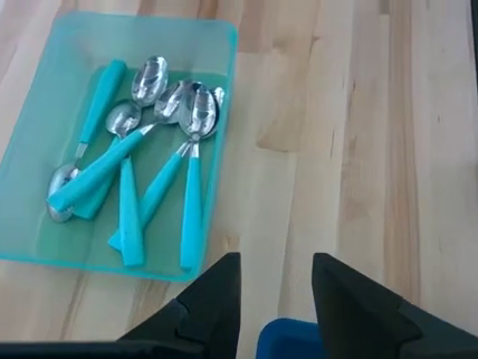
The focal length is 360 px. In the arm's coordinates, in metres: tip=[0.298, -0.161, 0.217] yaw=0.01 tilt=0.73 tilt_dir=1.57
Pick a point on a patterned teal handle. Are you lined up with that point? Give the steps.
Patterned teal handle: at (190, 246)
Spot straight below the gripper: (255, 321)
Error right in the image ≈ -0.057 m
Error up in the image ≈ 0.064 m
Image right, in the arm's axes = (cos(yaw), sin(yaw)) = (cos(0.01), sin(0.01)) = (1.000, 0.010)
Image up, in the arm's axes = (-sin(yaw), cos(yaw)) = (-0.010, 1.000)
Move = error right × image right + error up × image up = -0.057 × (1.000, 0.010) + 0.064 × (-0.010, 1.000) = (-0.058, 0.063) m
Goal = tip + move = (0.298, -0.161) + (-0.058, 0.063) = (0.240, -0.098) m
Distance to move = √((-0.058)² + 0.063²) = 0.086 m
Lined up (within 0.02 m)? 0.086 ≥ 0.02, so no
